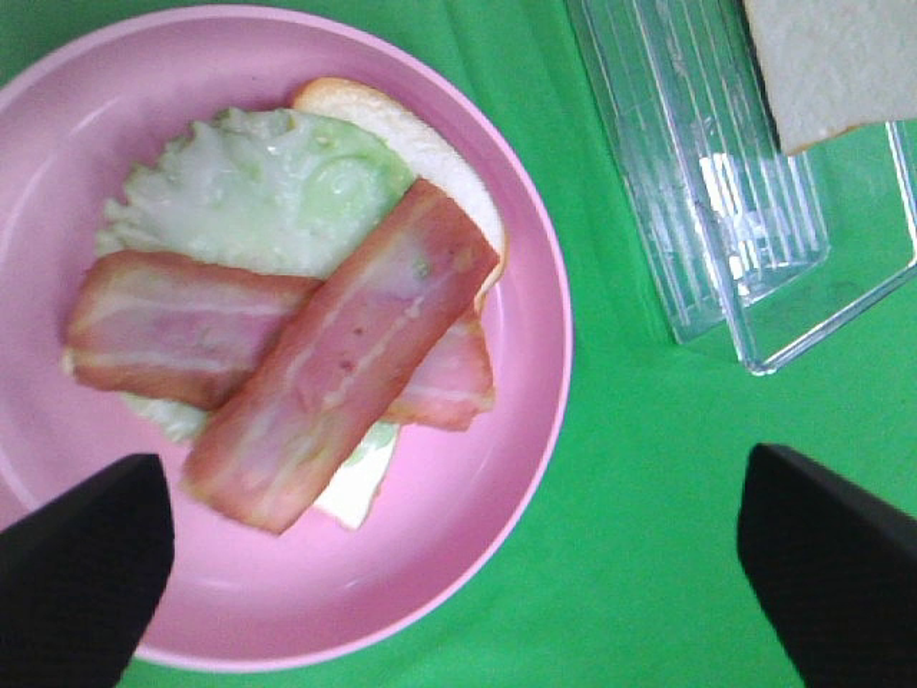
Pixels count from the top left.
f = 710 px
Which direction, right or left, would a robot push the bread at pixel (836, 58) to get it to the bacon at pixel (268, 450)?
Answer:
Left
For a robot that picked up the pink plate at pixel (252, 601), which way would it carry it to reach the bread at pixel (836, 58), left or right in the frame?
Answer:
Right
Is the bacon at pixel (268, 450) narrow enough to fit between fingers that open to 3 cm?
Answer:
No
